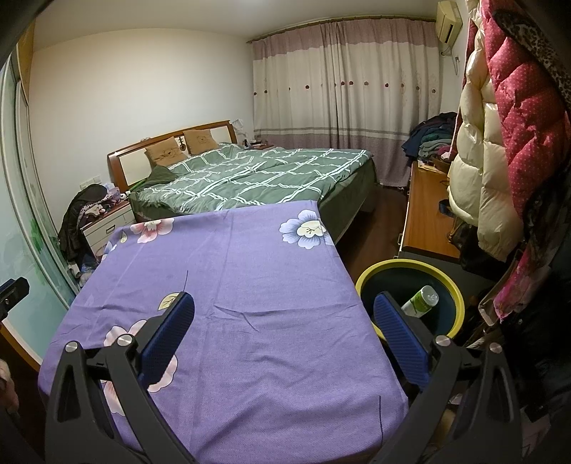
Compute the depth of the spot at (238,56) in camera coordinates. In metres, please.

about 2.71 meters

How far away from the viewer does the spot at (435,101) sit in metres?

about 1.96 meters

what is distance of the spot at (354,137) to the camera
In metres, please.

about 2.75 meters

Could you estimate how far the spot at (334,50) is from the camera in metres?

about 2.23 meters

